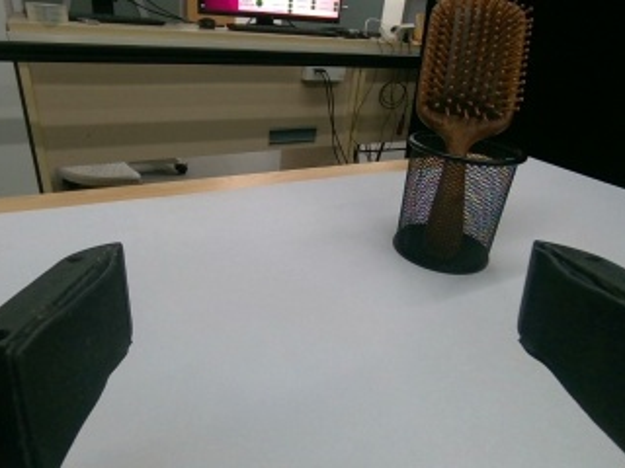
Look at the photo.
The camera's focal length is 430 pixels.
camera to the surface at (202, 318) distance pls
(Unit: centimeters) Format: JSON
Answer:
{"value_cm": 27.1}
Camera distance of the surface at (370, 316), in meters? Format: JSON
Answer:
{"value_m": 0.293}
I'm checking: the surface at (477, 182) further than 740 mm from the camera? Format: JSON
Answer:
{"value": false}
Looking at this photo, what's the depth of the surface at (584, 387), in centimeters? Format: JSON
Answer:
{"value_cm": 8.0}
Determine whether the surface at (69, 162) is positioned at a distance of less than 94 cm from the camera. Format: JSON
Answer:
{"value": false}
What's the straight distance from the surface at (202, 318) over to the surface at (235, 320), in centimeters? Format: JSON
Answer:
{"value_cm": 2.2}
